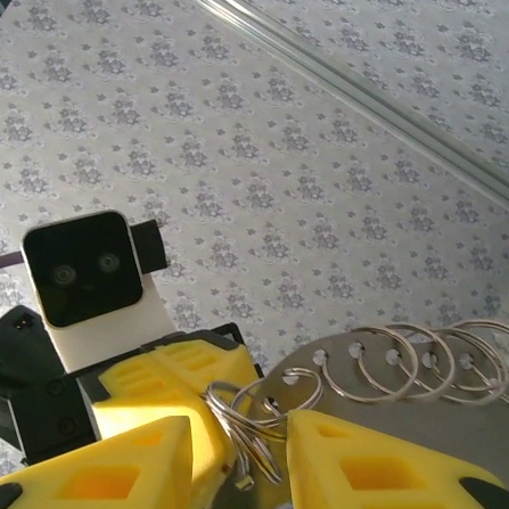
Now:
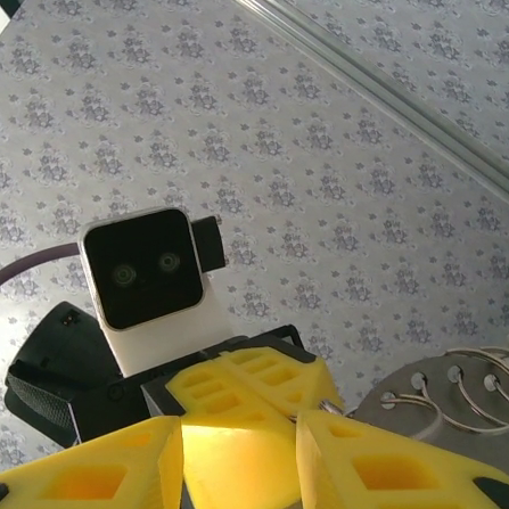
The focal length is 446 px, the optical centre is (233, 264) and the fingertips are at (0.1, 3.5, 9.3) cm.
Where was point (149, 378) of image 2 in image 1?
[86, 372]
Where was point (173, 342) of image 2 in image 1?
[114, 338]
